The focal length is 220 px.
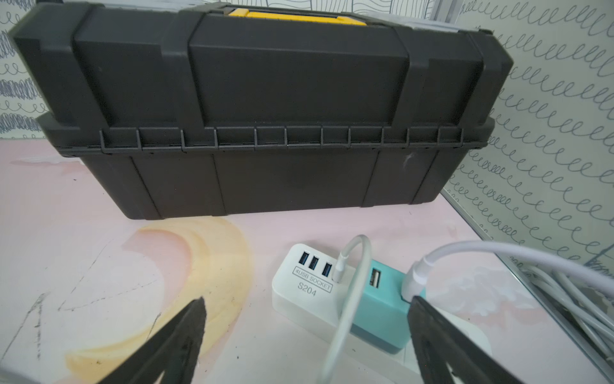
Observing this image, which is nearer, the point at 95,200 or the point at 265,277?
the point at 265,277

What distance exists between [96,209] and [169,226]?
0.314ft

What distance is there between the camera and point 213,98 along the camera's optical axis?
16.9 cm

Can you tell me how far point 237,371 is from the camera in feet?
0.506

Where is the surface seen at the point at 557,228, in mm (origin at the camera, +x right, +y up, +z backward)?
(295, -45, -249)

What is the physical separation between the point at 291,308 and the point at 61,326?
0.179 meters

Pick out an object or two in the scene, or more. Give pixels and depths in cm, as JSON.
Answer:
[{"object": "teal adapter", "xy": [382, 308], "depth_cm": 12.3}, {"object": "white USB hub", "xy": [305, 286], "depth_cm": 17.2}]

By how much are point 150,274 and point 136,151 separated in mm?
107

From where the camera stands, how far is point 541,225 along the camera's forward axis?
265 millimetres

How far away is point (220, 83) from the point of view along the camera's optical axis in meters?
0.164

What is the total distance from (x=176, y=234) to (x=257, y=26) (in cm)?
20.6

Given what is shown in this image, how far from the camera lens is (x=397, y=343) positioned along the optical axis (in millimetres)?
131

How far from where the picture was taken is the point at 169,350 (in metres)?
0.072

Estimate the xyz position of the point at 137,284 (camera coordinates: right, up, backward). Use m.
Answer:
(-0.150, -0.082, -0.193)

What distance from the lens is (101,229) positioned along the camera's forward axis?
23.4 centimetres

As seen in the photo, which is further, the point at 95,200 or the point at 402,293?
the point at 95,200

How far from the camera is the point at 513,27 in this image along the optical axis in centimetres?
28.5

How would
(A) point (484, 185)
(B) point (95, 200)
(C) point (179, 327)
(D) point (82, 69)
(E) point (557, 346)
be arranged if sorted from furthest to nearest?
(A) point (484, 185) > (B) point (95, 200) > (E) point (557, 346) > (D) point (82, 69) > (C) point (179, 327)
